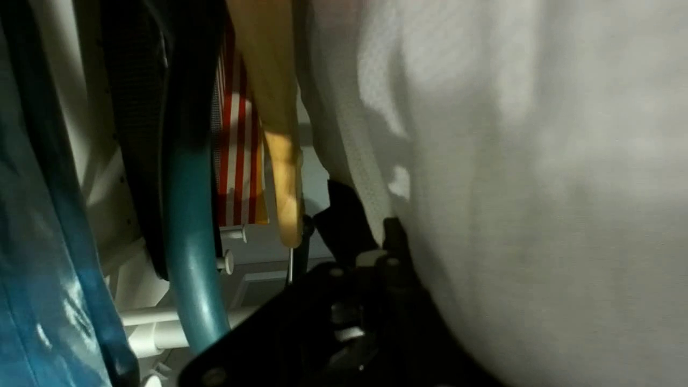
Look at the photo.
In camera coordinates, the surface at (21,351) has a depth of 12.5 centimeters.
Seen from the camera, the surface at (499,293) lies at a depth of 8.5 centimeters.
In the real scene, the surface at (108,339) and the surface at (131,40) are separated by 17.2 centimeters, point to point.
